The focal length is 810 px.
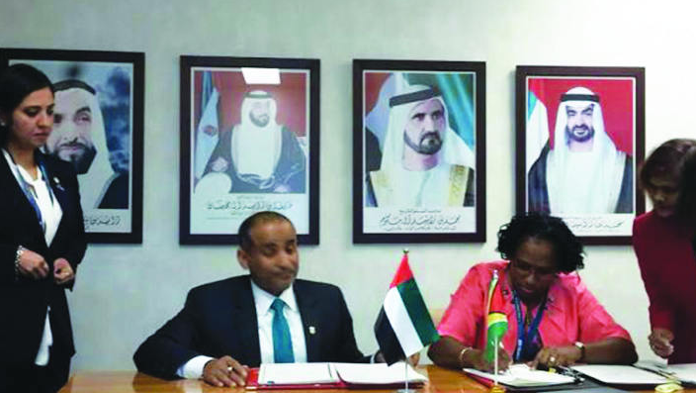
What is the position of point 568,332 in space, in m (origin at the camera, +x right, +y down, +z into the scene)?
(0.71, 0.44, 2.55)

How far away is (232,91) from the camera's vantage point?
3.49m

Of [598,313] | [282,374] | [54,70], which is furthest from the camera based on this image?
[54,70]

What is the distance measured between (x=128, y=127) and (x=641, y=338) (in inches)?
96.8

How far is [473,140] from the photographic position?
3.54 m

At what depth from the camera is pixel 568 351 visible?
2.34m

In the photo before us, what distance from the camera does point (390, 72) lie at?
3.53 m

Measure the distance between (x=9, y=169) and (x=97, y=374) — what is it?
2.32 feet

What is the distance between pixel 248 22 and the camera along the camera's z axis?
11.6 feet

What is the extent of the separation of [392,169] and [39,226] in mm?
1516

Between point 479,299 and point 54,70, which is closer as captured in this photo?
point 479,299

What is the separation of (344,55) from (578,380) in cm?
193

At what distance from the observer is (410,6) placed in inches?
141

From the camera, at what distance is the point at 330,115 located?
3.53 m

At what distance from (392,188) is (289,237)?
3.76 feet

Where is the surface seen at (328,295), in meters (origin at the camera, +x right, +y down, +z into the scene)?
(-0.06, 0.31, 2.52)

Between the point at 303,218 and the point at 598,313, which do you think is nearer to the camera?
the point at 598,313

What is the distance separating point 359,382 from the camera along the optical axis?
2.01 metres

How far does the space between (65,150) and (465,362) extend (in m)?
1.97

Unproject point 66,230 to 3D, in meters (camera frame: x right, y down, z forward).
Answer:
(-0.90, 0.11, 2.63)

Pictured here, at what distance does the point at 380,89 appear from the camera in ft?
11.6

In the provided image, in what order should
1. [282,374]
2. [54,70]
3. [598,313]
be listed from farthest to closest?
1. [54,70]
2. [598,313]
3. [282,374]

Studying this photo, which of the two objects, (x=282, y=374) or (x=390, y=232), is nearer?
(x=282, y=374)
